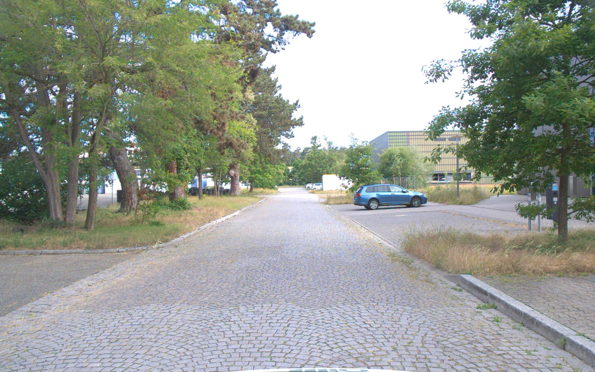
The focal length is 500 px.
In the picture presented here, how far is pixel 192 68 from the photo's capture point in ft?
38.6

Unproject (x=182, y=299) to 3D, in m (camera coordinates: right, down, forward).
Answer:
(-1.68, 1.56, 6.98)

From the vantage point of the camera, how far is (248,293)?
699cm

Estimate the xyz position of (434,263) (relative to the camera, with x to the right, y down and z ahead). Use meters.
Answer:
(2.60, 1.52, 9.87)

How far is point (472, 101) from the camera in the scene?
9.57 m

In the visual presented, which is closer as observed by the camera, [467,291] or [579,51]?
[467,291]

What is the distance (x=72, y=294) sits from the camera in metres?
7.87

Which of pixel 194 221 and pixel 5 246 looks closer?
pixel 5 246

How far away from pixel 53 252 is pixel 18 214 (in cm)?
452

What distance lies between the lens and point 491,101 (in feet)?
31.1

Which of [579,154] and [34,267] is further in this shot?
[34,267]

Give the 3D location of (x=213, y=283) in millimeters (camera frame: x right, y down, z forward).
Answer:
(-1416, 1533, 8018)

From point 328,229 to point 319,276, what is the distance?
9371 mm

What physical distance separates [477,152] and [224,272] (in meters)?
5.42

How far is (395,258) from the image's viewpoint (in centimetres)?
1073

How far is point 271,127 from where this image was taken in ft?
153

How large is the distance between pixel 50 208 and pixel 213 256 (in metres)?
7.45

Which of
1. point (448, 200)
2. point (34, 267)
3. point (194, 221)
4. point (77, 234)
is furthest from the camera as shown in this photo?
point (448, 200)

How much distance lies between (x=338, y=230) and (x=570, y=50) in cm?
982

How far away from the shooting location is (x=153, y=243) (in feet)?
44.5

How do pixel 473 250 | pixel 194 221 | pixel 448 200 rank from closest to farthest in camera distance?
1. pixel 473 250
2. pixel 194 221
3. pixel 448 200

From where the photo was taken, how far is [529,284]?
6.98 meters

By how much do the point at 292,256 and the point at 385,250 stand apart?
8.54 feet
